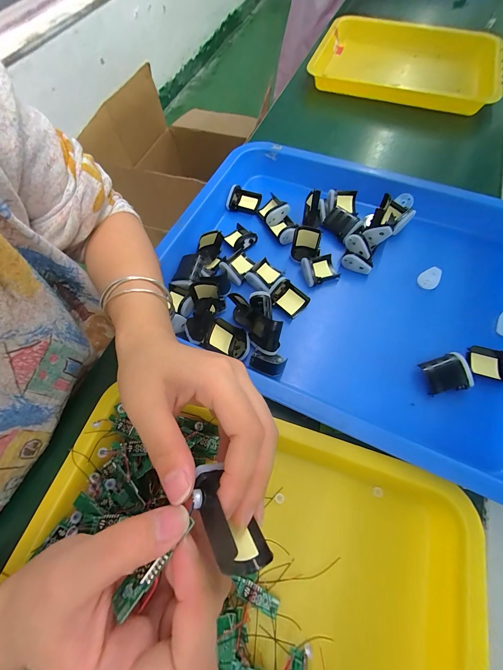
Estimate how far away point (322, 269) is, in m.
0.319
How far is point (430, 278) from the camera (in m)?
0.319
